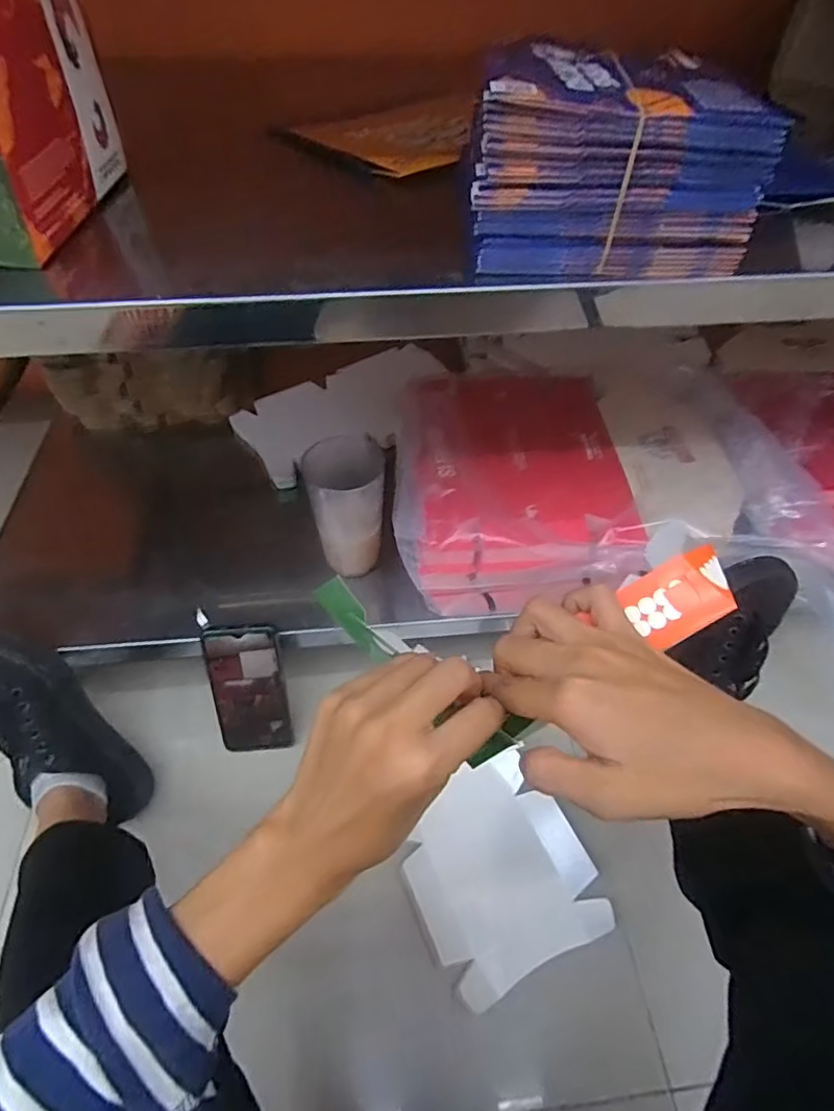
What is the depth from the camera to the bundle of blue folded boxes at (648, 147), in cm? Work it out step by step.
Opposite edges: (468, 156), (782, 156)
True span parallel to the image plane: about 19.7 cm
Span in pixels = 782 - 468 = 314 px
Focal length: about 580 px
Depth = focal length * true span / span in pixels = 580 * 19.7 / 314 = 36.4 cm
